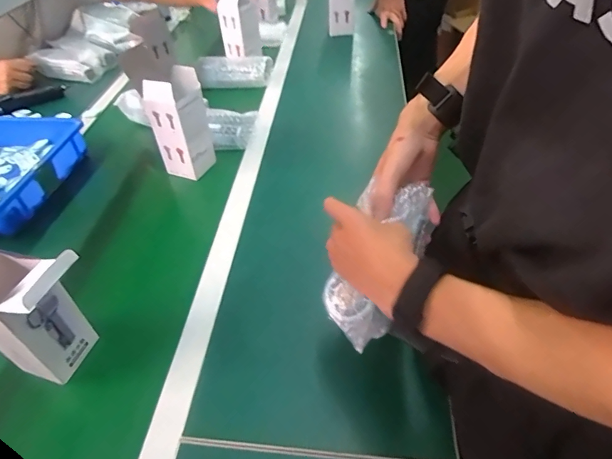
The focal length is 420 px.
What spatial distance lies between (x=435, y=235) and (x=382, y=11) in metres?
1.061

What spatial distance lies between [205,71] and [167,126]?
386 mm

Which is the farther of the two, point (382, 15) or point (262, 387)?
point (382, 15)

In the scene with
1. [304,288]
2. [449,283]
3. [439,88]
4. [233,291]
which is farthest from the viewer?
[304,288]

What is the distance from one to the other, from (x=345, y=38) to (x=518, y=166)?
109.5cm

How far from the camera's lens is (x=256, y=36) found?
1.147 meters

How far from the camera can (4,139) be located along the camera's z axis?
2.924ft

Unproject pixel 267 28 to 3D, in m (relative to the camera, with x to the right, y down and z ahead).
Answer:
(-0.113, -0.588, 1.232)

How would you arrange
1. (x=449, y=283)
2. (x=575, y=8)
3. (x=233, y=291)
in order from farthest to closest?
1. (x=233, y=291)
2. (x=449, y=283)
3. (x=575, y=8)

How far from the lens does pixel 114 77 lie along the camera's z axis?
116.9 centimetres

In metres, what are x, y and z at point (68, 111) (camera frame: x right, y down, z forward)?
(-0.609, -0.301, 1.056)

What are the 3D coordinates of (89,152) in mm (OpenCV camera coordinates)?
(-461, -164, 880)

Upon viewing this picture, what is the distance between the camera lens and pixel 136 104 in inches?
37.03

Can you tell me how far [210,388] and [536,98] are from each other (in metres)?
0.449

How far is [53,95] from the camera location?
107.2 centimetres

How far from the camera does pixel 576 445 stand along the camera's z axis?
0.328 meters

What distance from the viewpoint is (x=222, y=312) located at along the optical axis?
1.910ft

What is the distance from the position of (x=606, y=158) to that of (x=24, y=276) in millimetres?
514

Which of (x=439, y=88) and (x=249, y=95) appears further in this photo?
(x=249, y=95)

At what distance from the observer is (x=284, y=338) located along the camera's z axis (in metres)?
0.582

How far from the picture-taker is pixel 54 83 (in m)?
1.136

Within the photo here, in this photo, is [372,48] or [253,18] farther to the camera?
[372,48]

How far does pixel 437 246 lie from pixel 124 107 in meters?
0.778
